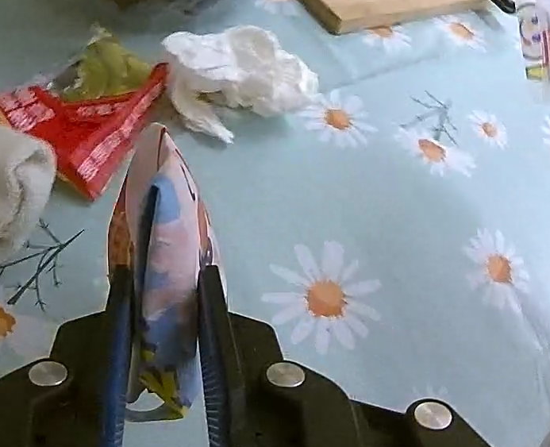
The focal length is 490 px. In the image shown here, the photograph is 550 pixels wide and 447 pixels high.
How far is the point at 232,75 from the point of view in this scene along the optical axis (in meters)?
0.277

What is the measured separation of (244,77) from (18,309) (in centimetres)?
18.2

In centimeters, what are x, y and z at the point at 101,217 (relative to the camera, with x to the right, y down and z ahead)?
(-9.4, -0.2, 25.5)

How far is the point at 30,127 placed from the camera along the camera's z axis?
0.815 ft

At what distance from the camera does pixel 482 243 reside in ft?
1.035

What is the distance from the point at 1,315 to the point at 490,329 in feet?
0.922

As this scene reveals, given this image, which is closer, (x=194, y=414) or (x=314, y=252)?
(x=194, y=414)

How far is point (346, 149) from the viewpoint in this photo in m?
0.325

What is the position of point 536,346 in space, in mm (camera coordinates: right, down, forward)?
(177, 85, 287)

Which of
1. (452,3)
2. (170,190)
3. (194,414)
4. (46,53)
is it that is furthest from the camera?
(452,3)

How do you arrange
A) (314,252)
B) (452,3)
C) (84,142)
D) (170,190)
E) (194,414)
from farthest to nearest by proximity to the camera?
1. (452,3)
2. (314,252)
3. (84,142)
4. (194,414)
5. (170,190)

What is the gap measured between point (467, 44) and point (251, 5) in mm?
220

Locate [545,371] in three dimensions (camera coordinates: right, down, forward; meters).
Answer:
(0.184, 0.101, 0.280)

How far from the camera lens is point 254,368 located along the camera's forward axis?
9.0cm

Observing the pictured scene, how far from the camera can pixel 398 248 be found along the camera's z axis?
29.6 centimetres

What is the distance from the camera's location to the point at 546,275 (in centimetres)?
31.8

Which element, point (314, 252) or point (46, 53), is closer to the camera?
point (314, 252)

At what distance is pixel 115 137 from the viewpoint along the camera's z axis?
0.854 feet

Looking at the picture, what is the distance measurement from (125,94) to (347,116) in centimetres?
15.5

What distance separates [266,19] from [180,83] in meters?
0.134

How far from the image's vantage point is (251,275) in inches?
10.34

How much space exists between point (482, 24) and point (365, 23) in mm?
172

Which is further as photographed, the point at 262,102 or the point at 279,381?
the point at 262,102
